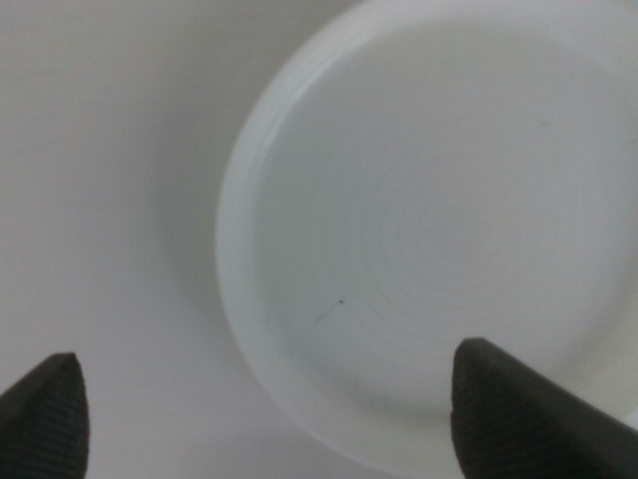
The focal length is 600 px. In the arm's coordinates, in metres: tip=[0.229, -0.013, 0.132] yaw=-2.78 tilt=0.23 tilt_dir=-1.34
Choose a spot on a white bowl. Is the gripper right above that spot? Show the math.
White bowl: pixel (453, 240)
Spot straight below the gripper: (260, 277)
Offset right in the image ~ 0.070 m
Offset up in the image ~ 0.011 m
Image right, in the arm's axes = (cos(yaw), sin(yaw)) = (cos(-2.78), sin(-2.78)) = (-0.935, -0.354)
Image up, in the arm's axes = (-sin(yaw), cos(yaw)) = (0.354, -0.935)
Move = offset right * image right + offset up * image up = 0.070 * (-0.935, -0.354) + 0.011 * (0.354, -0.935) = (-0.062, -0.035) m
Goal = tip + move = (0.229, -0.013) + (-0.062, -0.035) = (0.167, -0.048) m
Distance to move = sqrt((-0.062)**2 + (-0.035)**2) = 0.071 m
Lined up (within 0.02 m)? 0.071 >= 0.02, so no
